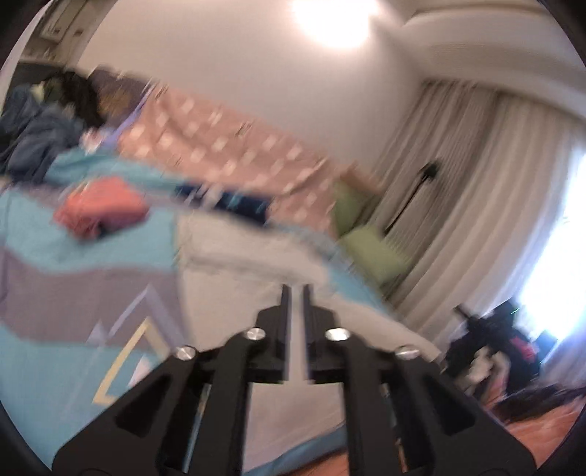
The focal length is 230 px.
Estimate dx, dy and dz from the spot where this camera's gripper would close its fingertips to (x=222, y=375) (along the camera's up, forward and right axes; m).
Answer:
(-0.007, -0.076, -0.022)

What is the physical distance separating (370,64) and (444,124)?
0.842 meters

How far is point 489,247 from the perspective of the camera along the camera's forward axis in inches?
42.48

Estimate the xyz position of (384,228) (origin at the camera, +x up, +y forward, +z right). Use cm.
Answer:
(4.8, 182.3, 75.4)

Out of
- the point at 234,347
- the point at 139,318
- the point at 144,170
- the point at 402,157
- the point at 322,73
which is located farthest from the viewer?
the point at 402,157

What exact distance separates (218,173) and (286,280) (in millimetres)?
809

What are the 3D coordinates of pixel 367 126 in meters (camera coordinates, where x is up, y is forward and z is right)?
(0.974, 1.812, 0.654)

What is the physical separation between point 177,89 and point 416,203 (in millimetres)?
1902

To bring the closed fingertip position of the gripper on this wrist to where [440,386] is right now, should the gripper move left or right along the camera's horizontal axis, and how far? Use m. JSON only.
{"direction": "right", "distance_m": 0.045}

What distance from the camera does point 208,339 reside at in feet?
0.893

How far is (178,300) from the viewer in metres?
0.312

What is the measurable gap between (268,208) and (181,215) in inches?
12.71

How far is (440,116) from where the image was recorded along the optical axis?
1.531 meters

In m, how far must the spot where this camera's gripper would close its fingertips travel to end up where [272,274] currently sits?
0.401

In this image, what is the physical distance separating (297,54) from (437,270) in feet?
6.168

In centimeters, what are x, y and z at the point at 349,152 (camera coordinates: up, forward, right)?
(71.5, 185.6, 47.6)

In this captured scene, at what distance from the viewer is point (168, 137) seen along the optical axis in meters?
1.015

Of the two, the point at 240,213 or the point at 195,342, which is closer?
the point at 195,342

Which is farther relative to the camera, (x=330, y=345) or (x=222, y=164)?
(x=222, y=164)

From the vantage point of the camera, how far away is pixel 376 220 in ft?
6.221

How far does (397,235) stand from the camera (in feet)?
5.506

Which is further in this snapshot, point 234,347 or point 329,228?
point 329,228

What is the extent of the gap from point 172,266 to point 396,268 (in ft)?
4.487

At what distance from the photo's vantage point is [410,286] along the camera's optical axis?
147.6 cm

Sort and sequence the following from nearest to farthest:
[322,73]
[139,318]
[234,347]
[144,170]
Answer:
[234,347], [139,318], [144,170], [322,73]

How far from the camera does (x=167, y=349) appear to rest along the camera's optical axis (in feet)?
0.768

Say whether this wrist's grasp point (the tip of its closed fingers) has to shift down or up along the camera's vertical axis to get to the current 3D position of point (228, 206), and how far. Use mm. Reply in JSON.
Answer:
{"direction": "up", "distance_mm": 129}
